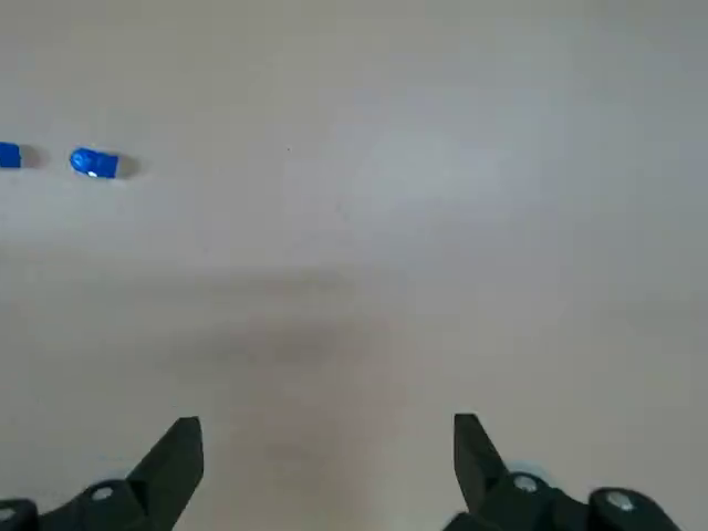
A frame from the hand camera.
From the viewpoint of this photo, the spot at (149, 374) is 24.4in away.
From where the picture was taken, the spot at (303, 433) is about 24.8in away.
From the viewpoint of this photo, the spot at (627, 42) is 21.8in away.
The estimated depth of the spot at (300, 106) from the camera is 22.5in.
